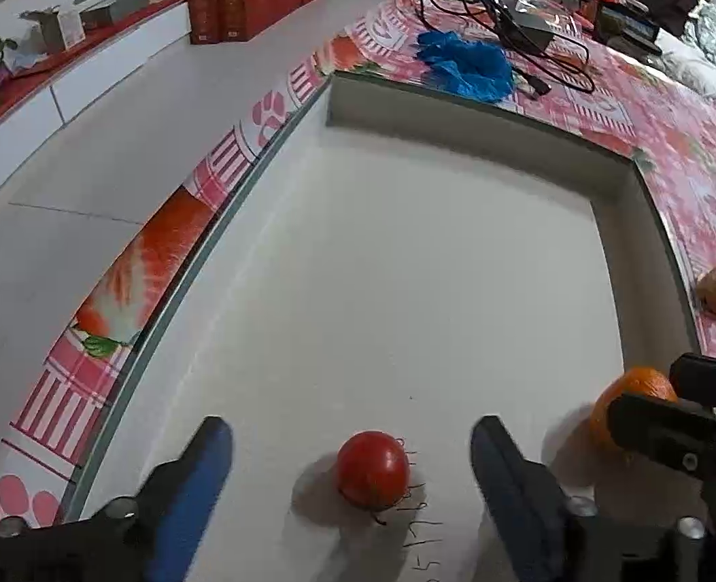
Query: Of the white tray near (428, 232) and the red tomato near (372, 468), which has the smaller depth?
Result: The red tomato sits closer.
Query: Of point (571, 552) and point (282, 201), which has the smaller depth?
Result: Point (571, 552) sits closer.
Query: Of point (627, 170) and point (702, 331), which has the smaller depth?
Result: Point (702, 331) sits closer.
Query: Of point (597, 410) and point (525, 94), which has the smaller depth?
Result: Point (597, 410) sits closer.
